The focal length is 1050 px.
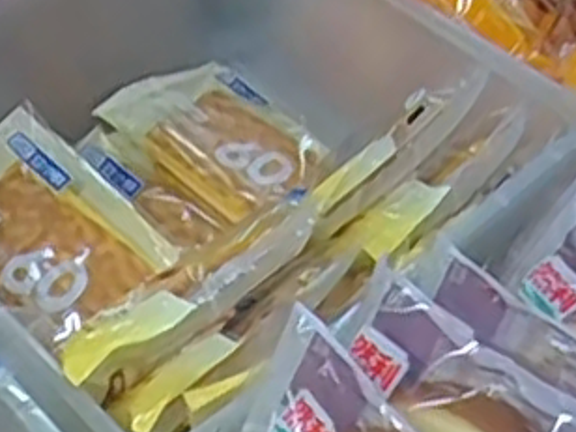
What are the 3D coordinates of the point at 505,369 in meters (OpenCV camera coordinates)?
(0.080, 0.056, 0.382)

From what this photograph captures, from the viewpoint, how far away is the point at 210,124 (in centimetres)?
61.2

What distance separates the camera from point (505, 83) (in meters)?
0.508

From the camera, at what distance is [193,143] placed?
60.6 centimetres

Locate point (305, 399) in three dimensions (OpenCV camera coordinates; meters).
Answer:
(0.006, 0.066, 0.375)

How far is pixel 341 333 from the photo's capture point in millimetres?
404

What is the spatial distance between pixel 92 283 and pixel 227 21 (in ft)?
0.659

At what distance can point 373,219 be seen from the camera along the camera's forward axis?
0.478 m

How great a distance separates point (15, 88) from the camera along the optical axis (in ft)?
1.883

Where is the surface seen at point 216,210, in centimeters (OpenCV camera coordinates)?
(-4.1, -0.3, 60.1)

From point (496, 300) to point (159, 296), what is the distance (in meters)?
0.136

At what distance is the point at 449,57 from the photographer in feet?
1.765

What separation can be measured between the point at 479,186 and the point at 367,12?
121 mm

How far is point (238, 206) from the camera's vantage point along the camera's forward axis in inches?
23.52

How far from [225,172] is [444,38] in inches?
5.89

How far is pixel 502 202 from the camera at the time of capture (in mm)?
483
